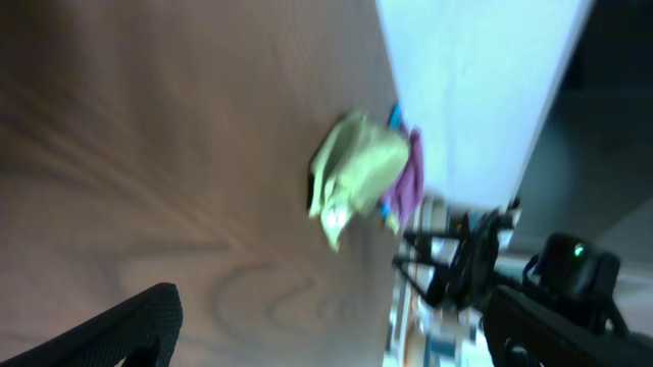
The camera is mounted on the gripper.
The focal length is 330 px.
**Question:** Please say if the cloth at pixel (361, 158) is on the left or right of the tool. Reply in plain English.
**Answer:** In the photo, the cloth at pixel (361, 158) is found to the right of the gripper.

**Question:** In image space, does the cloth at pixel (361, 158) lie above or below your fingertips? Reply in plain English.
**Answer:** The cloth at pixel (361, 158) appears above the fingertips in the 2D image.

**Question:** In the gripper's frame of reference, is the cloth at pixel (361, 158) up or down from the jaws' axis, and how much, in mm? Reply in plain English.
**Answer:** In the gripper frame, the vertical correction needed to align with the cloth at pixel (361, 158) is 81 millimetres down.

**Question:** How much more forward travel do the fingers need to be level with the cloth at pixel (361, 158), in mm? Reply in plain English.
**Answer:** The forward distance from the fingertips along the tool axis to the cloth at pixel (361, 158) is 314 millimetres.

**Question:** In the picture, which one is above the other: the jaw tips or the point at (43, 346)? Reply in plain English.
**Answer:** The jaw tips appear above the point at (43, 346) in the picture.

